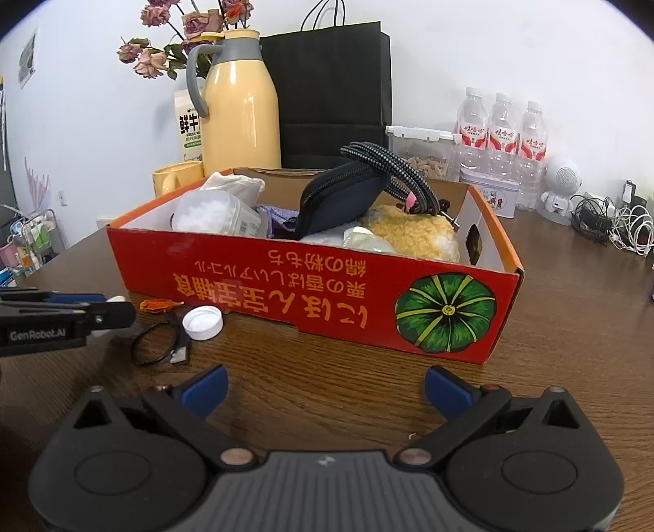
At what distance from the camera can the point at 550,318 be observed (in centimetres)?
21.9

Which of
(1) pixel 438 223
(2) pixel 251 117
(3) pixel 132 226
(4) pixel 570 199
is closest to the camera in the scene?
(1) pixel 438 223

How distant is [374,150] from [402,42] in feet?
1.618

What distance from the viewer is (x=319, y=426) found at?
5.88 inches

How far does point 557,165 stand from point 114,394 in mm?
710

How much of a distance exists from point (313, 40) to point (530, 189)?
1.642 ft

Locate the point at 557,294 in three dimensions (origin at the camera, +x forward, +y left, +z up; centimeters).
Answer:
(25.0, -23.8, 0.2)

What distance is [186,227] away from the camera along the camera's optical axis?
0.808 ft

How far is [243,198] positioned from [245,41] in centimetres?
33.5

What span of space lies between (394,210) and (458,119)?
1.299ft

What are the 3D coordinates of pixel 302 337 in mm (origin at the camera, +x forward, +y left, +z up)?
(207, 18, -28)

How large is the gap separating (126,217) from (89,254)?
198mm

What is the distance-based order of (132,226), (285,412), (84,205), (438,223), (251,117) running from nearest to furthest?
(285,412)
(438,223)
(132,226)
(251,117)
(84,205)

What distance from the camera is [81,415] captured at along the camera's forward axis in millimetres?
58

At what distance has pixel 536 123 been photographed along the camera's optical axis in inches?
16.00

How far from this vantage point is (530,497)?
0.037 metres

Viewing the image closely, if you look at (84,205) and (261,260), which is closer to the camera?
(261,260)

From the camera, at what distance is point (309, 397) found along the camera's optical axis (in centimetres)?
16.5

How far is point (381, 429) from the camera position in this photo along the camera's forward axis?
14.7 cm

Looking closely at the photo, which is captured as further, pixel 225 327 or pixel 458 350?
pixel 225 327

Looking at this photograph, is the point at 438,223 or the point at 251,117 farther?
the point at 251,117

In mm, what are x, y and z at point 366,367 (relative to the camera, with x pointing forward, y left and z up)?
(184, -23, -44)

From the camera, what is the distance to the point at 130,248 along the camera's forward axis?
8.64 inches
